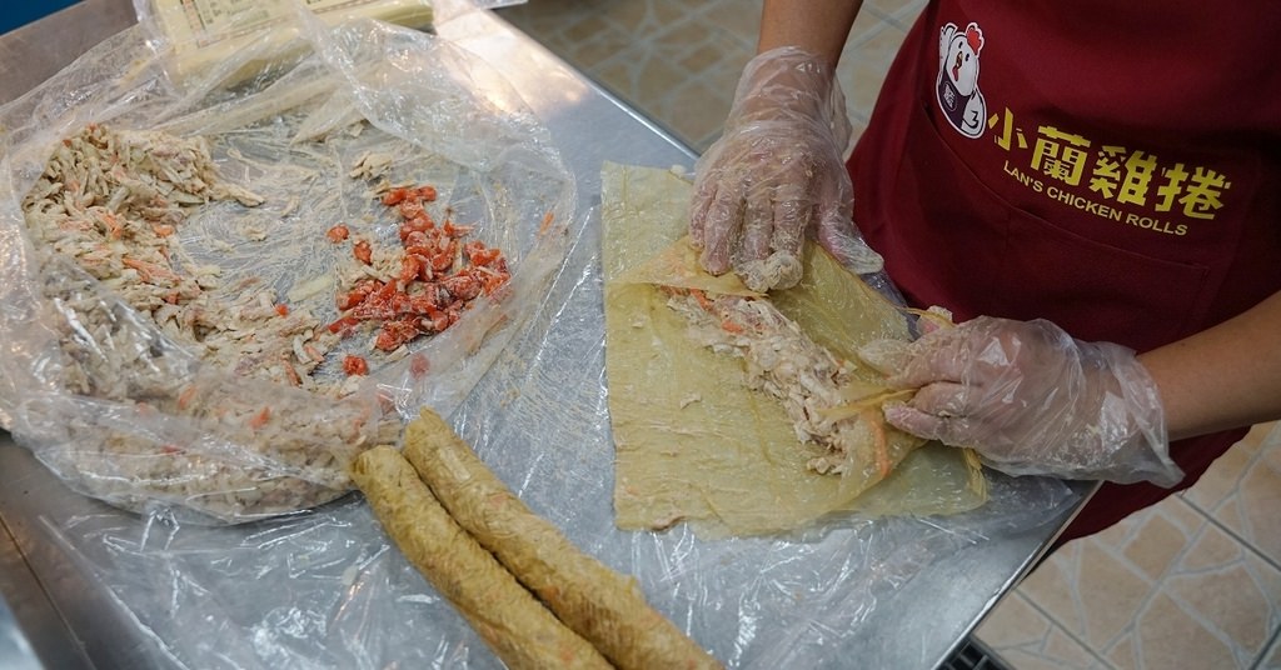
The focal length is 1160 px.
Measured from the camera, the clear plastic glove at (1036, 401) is 71.1 centimeters away.
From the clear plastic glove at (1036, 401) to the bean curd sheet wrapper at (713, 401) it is 20.5 centimeters.
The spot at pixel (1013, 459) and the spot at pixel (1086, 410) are 5.3 centimeters apart.
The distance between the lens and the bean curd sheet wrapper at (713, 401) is 77.7 centimeters.
